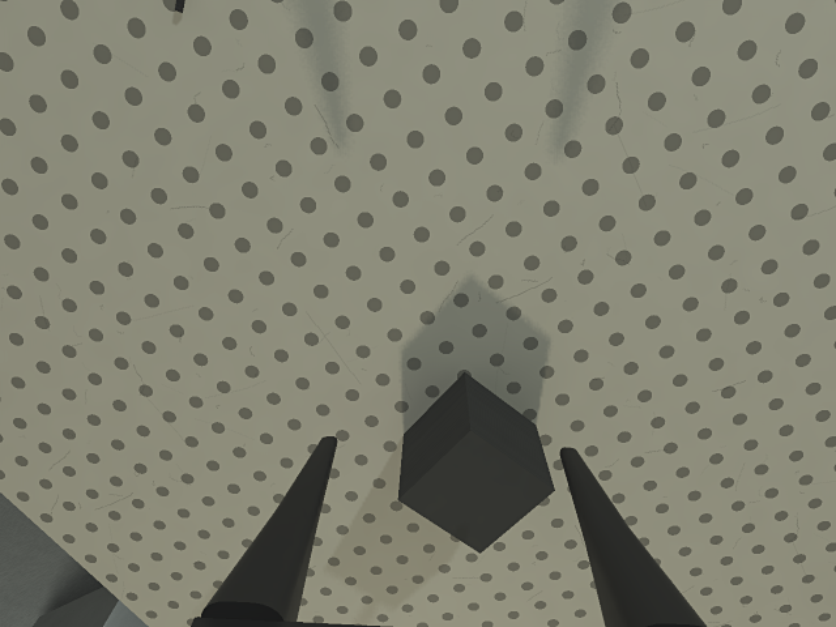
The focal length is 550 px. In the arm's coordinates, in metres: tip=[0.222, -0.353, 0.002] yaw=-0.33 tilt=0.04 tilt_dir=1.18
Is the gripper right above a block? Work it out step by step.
Block: at (473, 465)
Where the gripper would land: (444, 341)
Error right in the picture ≈ 0.013 m
Error up in the picture ≈ -0.035 m
Picture right, in the arm's axes = (cos(yaw), sin(yaw)) = (cos(-0.33), sin(-0.33)) = (0.946, -0.324)
Picture up, in the arm's axes = (-sin(yaw), cos(yaw)) = (0.324, 0.946)
Move = error right · picture right + error up · picture up = 0.013 · (0.946, -0.324) + (-0.035) · (0.324, 0.946) = (0.001, -0.037) m
New position = tip + move = (0.222, -0.353) + (0.001, -0.037) = (0.223, -0.390) m
Length of the move = √(0.001² + (-0.037)²) = 0.037 m
Lined up (within 0.02 m)? 0.037 ≥ 0.02, so no
